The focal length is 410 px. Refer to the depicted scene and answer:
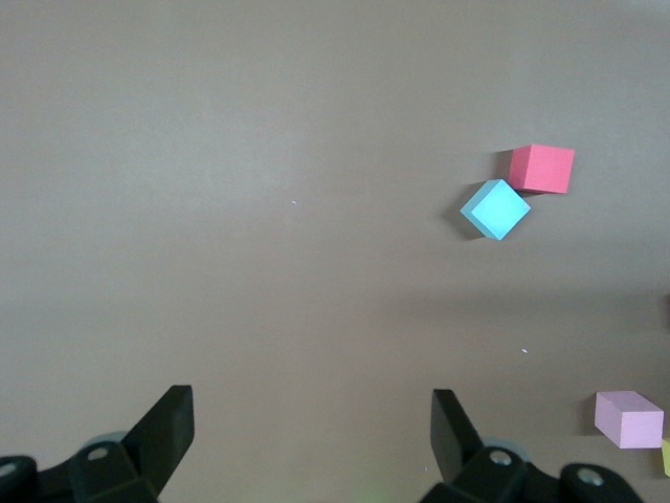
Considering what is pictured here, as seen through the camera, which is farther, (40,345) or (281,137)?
(40,345)

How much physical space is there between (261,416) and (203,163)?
0.421 metres

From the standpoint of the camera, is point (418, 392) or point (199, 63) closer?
point (199, 63)

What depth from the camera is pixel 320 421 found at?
0.678 meters

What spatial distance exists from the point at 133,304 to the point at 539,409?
0.688m

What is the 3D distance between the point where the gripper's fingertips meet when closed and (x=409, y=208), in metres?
0.492

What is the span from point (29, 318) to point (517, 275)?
793mm

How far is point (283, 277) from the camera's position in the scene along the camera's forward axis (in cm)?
64.2

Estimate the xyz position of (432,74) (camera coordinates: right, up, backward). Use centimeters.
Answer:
(13.9, 26.5, -59.2)

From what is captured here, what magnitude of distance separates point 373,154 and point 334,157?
0.059 metres

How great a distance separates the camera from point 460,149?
1.992 ft

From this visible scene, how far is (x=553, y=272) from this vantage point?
63.1cm

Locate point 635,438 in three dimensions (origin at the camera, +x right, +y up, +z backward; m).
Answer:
(0.449, -0.275, -0.608)

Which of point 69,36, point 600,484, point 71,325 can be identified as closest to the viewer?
point 600,484

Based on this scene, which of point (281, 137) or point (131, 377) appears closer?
point (281, 137)

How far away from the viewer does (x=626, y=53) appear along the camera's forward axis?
1.909ft

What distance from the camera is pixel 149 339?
0.663 metres

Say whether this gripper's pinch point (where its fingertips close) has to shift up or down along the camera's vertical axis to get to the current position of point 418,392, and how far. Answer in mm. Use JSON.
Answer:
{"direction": "down", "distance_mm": 162}

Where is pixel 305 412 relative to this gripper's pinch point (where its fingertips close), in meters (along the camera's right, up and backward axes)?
(-0.045, -0.199, -0.512)

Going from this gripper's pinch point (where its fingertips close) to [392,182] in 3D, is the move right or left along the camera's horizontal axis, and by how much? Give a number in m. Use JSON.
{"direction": "right", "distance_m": 0.092}

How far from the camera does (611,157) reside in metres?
0.604

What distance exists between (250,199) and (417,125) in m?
0.275

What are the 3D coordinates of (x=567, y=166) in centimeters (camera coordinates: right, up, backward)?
(31.2, 12.2, -54.8)

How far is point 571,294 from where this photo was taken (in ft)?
2.086

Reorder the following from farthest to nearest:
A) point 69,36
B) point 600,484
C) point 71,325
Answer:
point 71,325, point 69,36, point 600,484

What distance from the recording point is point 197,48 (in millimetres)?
594

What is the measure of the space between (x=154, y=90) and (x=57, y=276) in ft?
1.102
